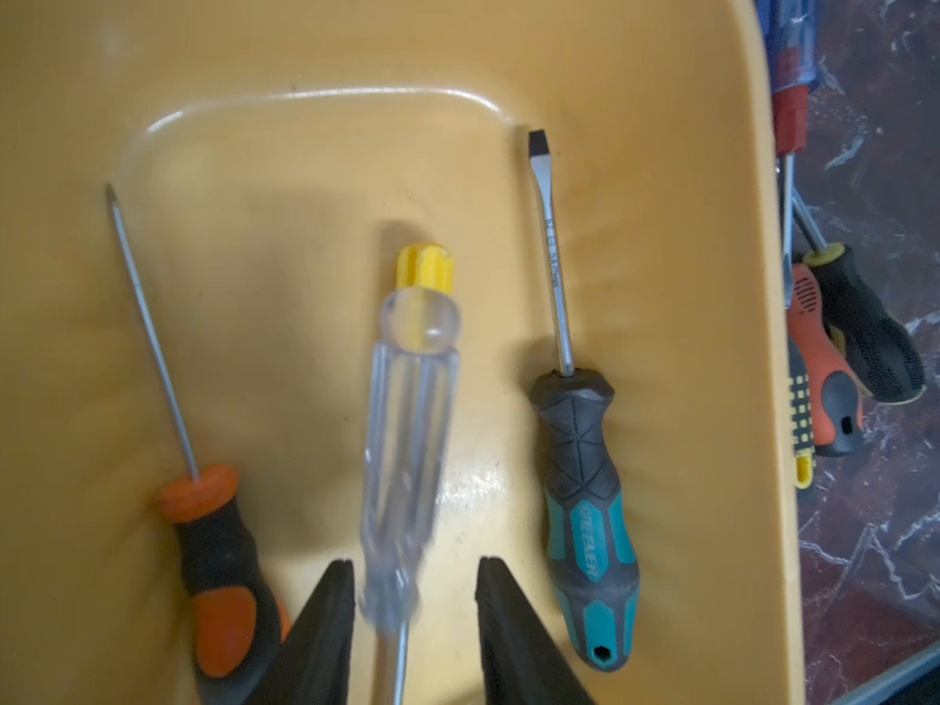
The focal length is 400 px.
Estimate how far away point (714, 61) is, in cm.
8.9
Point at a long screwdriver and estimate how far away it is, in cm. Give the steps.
Location: (593, 564)
Edges: (531, 131), (607, 671)
Apparent size = √((607 − 531)² + (671 − 131)²) = 545 px
Real size ≈ 17.4 cm
Distance from the camera = focal length × real size / apparent size = 400 × 17.4 / 545 = 12.8 cm
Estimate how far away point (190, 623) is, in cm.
10.5
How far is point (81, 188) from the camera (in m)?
0.09
